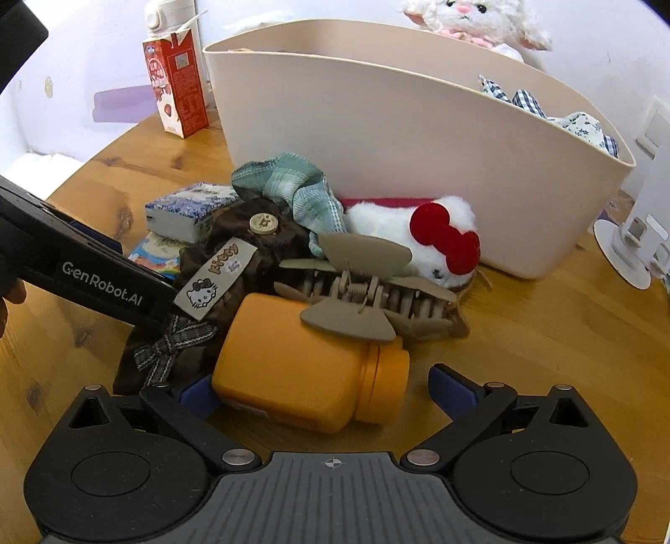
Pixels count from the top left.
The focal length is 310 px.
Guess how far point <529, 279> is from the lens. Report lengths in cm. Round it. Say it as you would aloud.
Twenty centimetres
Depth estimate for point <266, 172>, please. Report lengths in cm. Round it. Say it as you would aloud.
Sixteen centimetres
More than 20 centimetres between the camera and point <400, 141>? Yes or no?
No
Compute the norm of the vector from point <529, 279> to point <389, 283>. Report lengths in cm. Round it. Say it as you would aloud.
Thirteen centimetres
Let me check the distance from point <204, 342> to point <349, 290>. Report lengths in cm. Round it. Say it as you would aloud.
Seven centimetres
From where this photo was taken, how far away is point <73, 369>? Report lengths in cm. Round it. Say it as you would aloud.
Fifteen centimetres
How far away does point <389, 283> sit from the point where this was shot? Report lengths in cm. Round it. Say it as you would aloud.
Fourteen centimetres
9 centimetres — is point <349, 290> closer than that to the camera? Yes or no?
No
